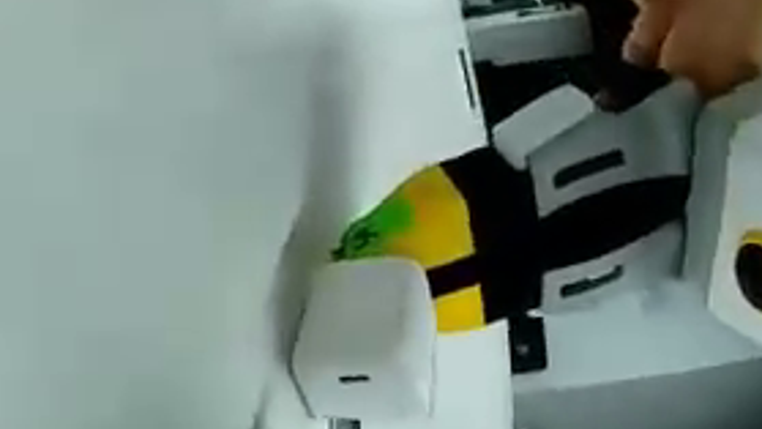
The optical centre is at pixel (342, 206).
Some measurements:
Question: xyz of the adapter relative to the camera, in meters, axes x right, y down, z forward.
Answer: (0.005, 0.027, 0.148)

